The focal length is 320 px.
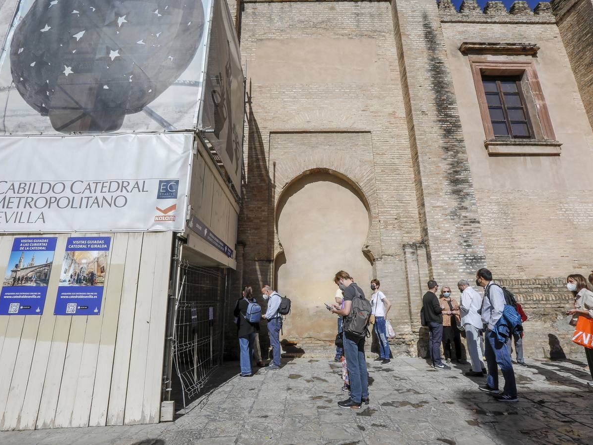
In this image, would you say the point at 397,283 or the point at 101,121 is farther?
the point at 397,283

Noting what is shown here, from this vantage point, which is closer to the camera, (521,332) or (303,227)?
(521,332)

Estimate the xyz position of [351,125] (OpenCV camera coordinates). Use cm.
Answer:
(154, -274, 888)

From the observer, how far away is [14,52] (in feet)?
16.7

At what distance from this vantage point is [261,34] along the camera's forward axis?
9.78 meters

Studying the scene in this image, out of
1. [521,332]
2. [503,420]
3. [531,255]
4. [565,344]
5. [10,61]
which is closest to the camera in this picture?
[503,420]

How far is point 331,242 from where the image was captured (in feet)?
27.1

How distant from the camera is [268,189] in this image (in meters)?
8.23

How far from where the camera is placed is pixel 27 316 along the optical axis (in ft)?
12.4

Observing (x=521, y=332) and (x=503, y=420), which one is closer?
(x=503, y=420)

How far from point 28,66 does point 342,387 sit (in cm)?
696

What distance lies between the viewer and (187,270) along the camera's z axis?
174 inches

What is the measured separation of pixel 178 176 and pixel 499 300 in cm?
454

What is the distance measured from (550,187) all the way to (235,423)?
9.29m

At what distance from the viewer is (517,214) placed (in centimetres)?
800

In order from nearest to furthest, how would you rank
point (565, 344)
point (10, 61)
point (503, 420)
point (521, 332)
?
point (503, 420) < point (521, 332) < point (10, 61) < point (565, 344)

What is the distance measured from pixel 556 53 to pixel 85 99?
12565 millimetres

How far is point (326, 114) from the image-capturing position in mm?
8986

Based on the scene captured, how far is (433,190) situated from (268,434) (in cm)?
656

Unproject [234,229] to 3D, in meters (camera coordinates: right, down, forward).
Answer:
(-1.44, 0.17, 7.44)

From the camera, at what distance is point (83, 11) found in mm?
5314

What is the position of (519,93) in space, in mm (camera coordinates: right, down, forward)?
(6725, -3885, 9476)

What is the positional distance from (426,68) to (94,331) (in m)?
9.76
